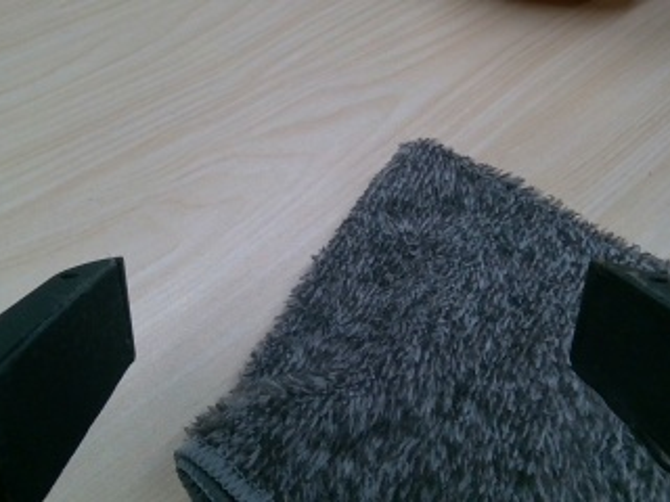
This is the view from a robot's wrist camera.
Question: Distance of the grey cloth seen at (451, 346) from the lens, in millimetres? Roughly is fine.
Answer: 143 millimetres.

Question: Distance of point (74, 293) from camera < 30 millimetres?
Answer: No.

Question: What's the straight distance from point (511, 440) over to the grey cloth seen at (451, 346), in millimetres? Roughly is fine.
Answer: 30 millimetres.

